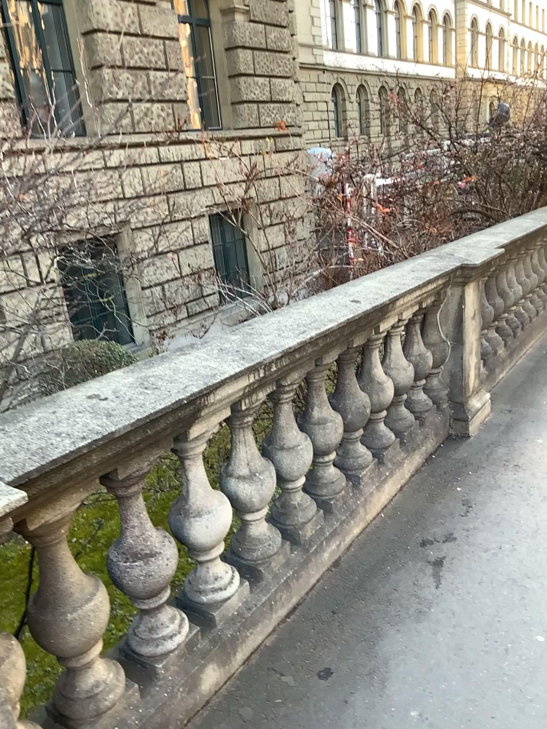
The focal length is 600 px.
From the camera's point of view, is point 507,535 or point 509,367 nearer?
point 507,535

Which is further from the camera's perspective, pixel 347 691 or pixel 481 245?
pixel 481 245

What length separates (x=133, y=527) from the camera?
5.51 ft

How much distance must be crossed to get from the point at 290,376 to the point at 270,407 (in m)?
0.13

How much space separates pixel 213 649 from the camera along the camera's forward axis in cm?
192

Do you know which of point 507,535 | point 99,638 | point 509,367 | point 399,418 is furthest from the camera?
point 509,367

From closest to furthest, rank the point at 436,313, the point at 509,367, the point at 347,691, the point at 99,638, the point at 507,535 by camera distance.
the point at 99,638 < the point at 347,691 < the point at 507,535 < the point at 436,313 < the point at 509,367

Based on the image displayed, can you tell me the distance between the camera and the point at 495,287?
4.38m

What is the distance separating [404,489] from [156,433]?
5.95 ft

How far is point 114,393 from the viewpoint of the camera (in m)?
1.56

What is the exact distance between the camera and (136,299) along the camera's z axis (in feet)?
7.19

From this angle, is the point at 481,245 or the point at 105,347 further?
the point at 481,245

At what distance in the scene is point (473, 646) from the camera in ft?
6.66

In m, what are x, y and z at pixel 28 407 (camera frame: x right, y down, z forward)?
(-0.61, 0.13, 1.50)

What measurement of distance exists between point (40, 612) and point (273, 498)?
1.04 m

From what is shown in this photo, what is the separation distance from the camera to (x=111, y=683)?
5.28 ft

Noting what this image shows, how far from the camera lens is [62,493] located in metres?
1.37

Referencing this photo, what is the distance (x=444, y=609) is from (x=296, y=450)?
793 mm

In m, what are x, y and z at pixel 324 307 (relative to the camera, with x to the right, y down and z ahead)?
(0.21, -0.19, 2.35)

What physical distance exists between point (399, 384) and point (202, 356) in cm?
158

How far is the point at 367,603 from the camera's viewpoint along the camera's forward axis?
226 cm

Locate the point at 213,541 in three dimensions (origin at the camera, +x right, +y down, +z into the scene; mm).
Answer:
(-192, 606, 1977)

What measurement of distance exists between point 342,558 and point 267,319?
1084 millimetres
